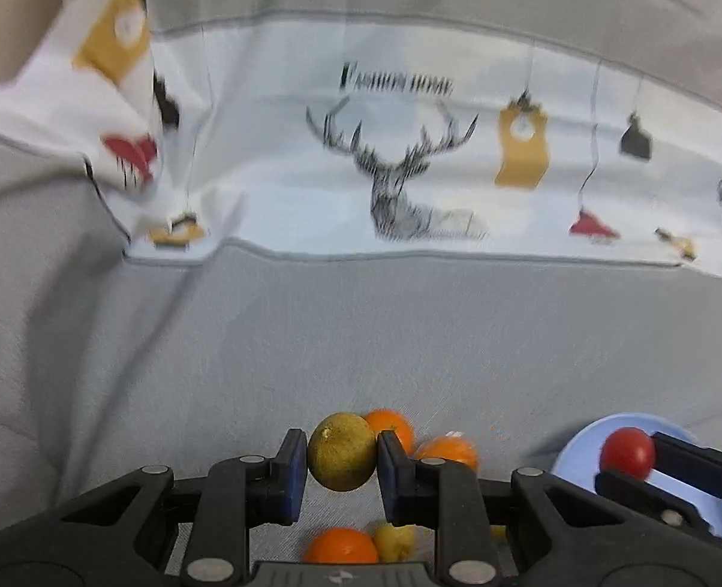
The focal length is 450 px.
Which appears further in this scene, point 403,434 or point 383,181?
point 383,181

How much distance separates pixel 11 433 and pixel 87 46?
0.330m

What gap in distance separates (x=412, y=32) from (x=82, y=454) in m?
0.495

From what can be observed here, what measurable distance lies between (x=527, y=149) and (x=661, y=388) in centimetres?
31.1

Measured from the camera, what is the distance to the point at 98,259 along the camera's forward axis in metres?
0.307

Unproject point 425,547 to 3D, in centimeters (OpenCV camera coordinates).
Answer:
(4.1, 15.2, 23.6)

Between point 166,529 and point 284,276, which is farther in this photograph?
point 284,276

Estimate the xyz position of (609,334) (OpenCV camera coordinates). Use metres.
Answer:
(0.242, 0.035, 0.384)

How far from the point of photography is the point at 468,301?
394 mm

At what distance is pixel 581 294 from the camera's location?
1.369 feet

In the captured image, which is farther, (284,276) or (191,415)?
(284,276)

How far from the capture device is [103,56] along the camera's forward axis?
30.3cm

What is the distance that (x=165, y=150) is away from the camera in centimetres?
43.5

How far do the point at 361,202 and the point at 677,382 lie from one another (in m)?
0.382

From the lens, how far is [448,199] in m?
0.497

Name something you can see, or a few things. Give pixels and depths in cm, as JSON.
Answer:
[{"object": "tomato", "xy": [628, 452], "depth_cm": 16.3}, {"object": "yellow fruit", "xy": [396, 541], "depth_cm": 22.2}, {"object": "plate", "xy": [578, 460], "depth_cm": 27.8}]

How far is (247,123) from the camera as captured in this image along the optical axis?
1.487 ft

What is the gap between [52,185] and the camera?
0.245 meters
